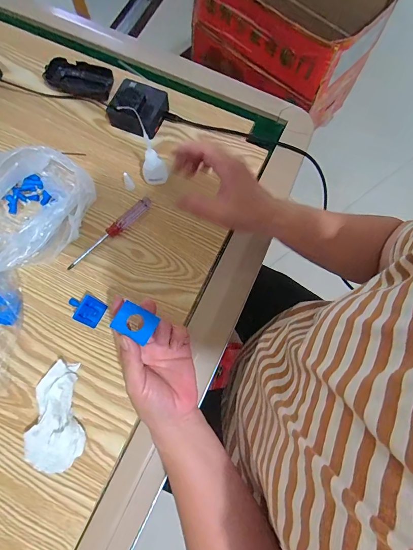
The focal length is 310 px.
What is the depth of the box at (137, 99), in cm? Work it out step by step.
Edge pixels: (111, 99), (164, 118)
Real size ~ 8.9 cm
Size in pixels = sqrt((164 - 111)**2 + (118 - 99)**2) = 56 px
Distance = focal length * real size / size in pixels = 310 * 8.9 / 56 = 49.3 cm
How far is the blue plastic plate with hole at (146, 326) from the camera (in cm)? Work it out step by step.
Edge pixels: (115, 314), (153, 335)
Real size ~ 4.3 cm
Size in pixels = sqrt((153 - 115)**2 + (335 - 314)**2) = 43 px
Distance = focal length * real size / size in pixels = 310 * 4.3 / 43 = 31.0 cm
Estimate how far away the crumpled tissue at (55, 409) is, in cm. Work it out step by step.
Edge pixels: (73, 363), (45, 473)
Real size ~ 13.8 cm
Size in pixels = sqrt((73 - 45)**2 + (473 - 363)**2) = 114 px
Distance = focal length * real size / size in pixels = 310 * 13.8 / 114 = 37.5 cm
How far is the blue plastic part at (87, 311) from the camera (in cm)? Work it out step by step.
Edge pixels: (68, 300), (102, 318)
Real size ~ 4.9 cm
Size in pixels = sqrt((102 - 68)**2 + (318 - 300)**2) = 38 px
Distance = focal length * real size / size in pixels = 310 * 4.9 / 38 = 40.0 cm
